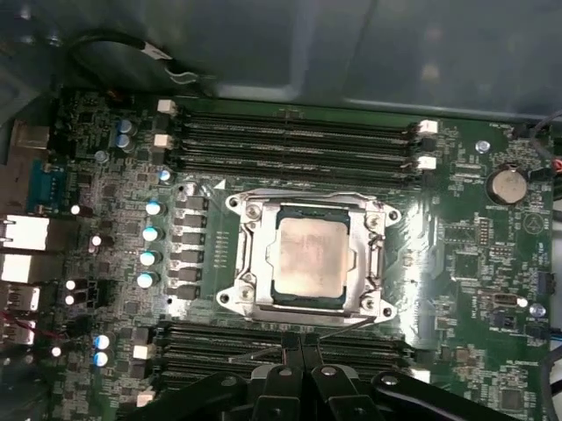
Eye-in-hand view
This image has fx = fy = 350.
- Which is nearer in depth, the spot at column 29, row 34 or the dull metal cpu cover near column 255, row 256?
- The spot at column 29, row 34.
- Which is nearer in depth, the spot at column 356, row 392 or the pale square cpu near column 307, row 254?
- The spot at column 356, row 392.
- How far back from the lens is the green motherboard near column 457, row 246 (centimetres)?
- 20.4 cm.
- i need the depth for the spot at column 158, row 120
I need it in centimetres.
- 19.2 cm.
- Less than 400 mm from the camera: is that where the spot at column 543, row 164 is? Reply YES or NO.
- YES.
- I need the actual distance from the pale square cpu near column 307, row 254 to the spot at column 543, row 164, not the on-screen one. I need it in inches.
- 6.1 in.
